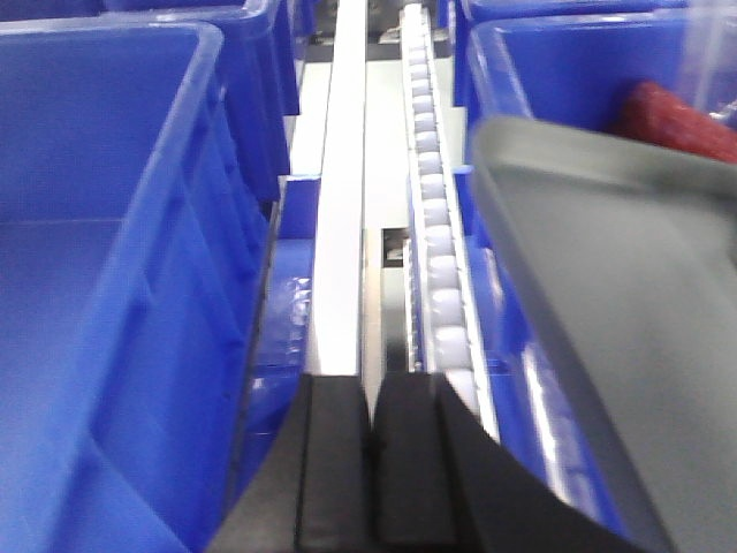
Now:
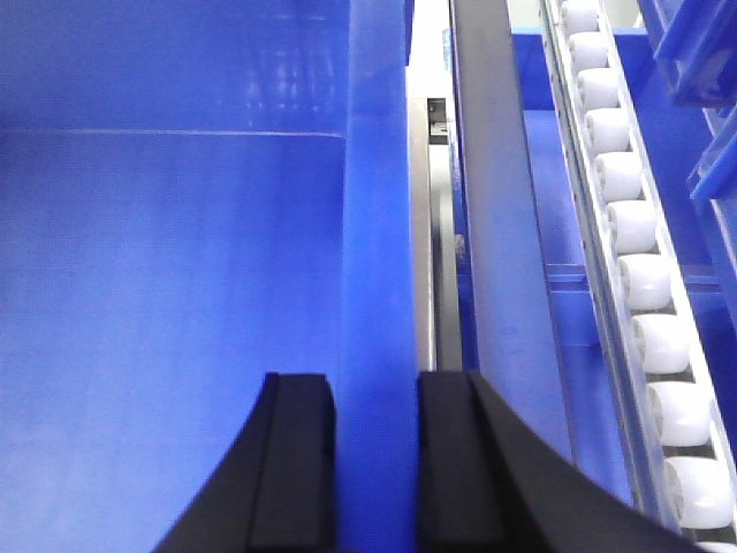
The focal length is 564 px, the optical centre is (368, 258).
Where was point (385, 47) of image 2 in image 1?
[223, 143]
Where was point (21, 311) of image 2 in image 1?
out of view
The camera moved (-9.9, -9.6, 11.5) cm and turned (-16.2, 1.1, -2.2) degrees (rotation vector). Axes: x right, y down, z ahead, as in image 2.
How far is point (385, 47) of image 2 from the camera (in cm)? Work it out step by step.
In image 1: (223, 143)
Lens distortion: small
Corrected for the turn = (223, 143) rotated by (16.2, -1.1, 2.2) degrees = (203, -46)
Parallax in x = 203 - 385 = -182 px
Pixels from centre = 203 - 368 = -165 px
Depth = (focal length · move right - pixels from centre · move ahead) / parallax = (564 · (-9.9) - (-165) · 11.5) / (-182) = (-5583.6 - (-1897.5)) / (-182) = -3686.1 / (-182) = 20.3 cm
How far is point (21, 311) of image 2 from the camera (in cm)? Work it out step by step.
In image 1: out of view, so can't triangulate
Estimated depth ≈ 30.2 cm
